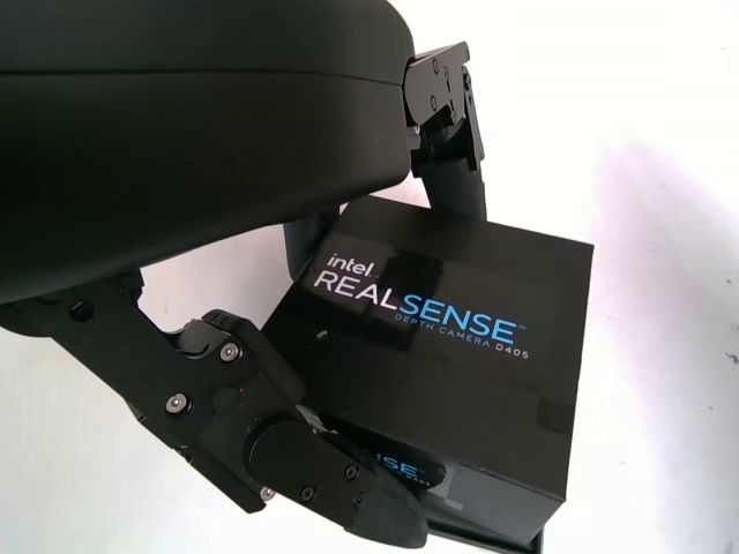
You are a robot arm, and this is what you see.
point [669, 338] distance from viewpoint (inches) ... 8.7
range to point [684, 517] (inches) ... 7.2
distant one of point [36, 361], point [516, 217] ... point [516, 217]
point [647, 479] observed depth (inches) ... 7.5
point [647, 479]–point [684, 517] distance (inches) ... 0.7
